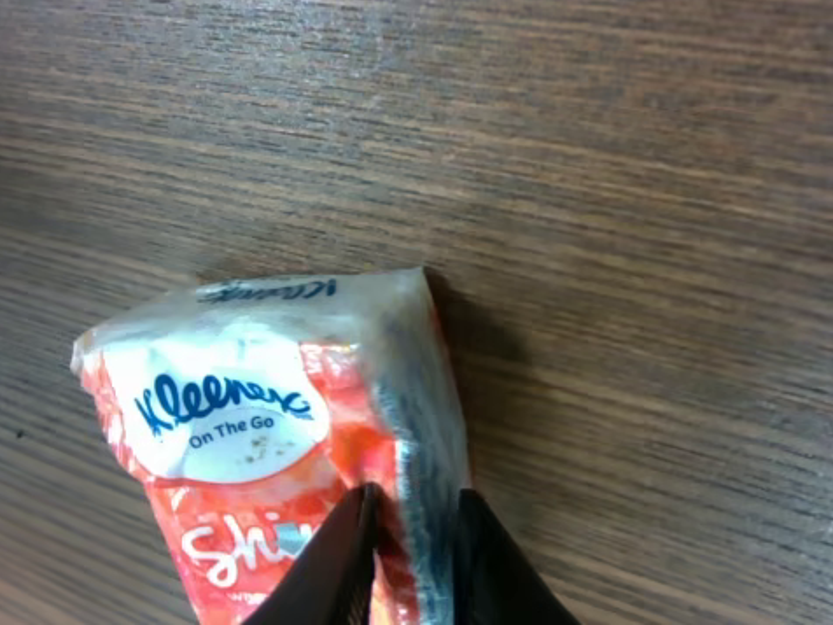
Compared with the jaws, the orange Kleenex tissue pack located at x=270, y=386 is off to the left.
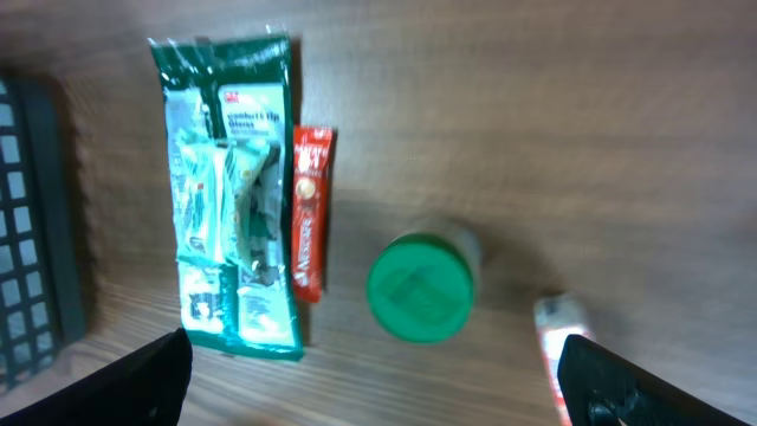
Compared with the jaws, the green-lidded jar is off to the right.
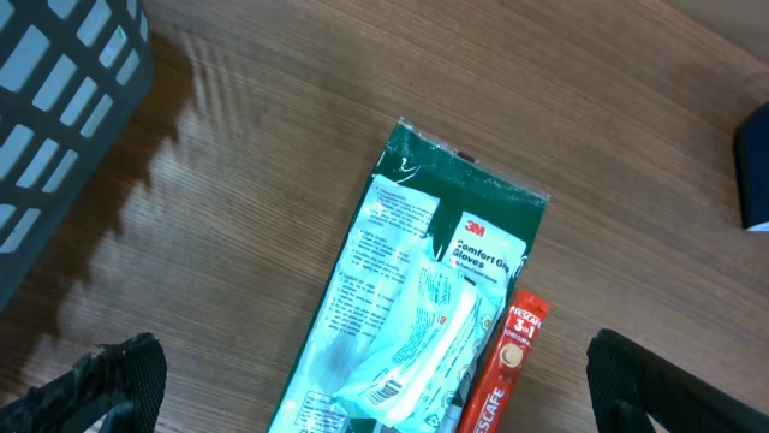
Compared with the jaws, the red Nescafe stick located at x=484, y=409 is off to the right.
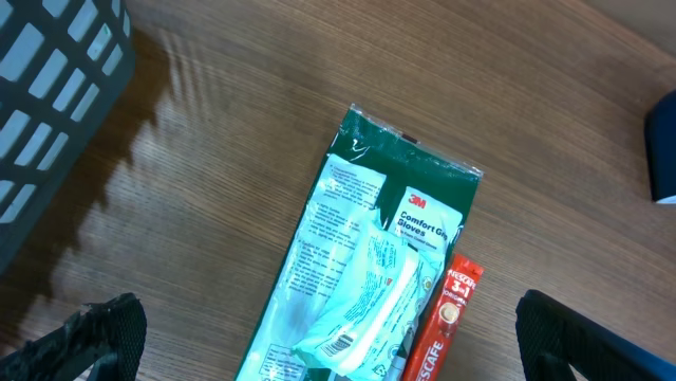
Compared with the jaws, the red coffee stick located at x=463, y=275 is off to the right.
